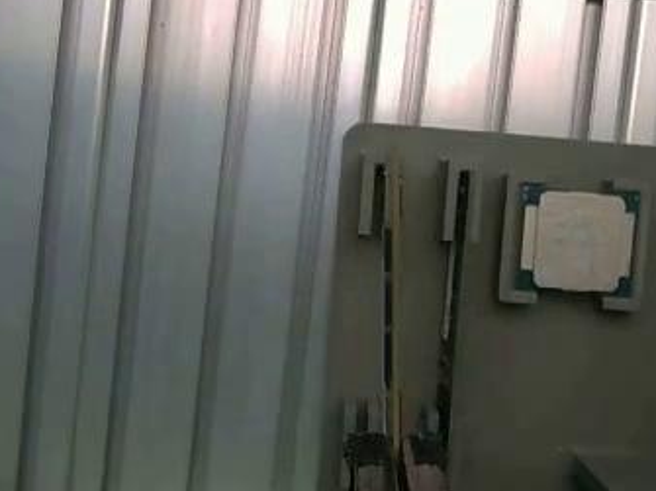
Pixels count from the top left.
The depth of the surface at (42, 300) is 36.1 centimetres.
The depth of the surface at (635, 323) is 34.8 centimetres.
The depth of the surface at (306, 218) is 35.7 centimetres.
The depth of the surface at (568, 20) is 35.1 centimetres.
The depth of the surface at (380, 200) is 33.2 centimetres.
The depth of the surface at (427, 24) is 35.4 centimetres.
